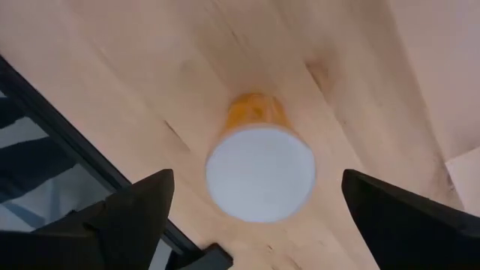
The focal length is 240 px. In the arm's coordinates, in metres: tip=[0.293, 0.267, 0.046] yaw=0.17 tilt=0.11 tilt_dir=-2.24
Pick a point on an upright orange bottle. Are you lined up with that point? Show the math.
Upright orange bottle: pixel (258, 169)
Going straight down, the gripper lands at: (261, 177)
Error right in the picture: about -0.002 m
Error up in the picture: about 0.013 m
Picture right, in the arm's axes = (cos(yaw), sin(yaw)) = (cos(0.17), sin(0.17)) = (0.986, 0.169)
Picture up, in the arm's axes = (-sin(yaw), cos(yaw)) = (-0.169, 0.986)
Move = error right * picture right + error up * picture up = -0.002 * (0.986, 0.169) + 0.013 * (-0.169, 0.986) = (-0.004, 0.012) m
Goal = tip + move = (0.293, 0.267) + (-0.004, 0.012) = (0.289, 0.279) m
Length of the move = sqrt((-0.004)^2 + 0.012^2) = 0.013 m
Lined up (within 0.02 m)? 0.013 < 0.02, so yes
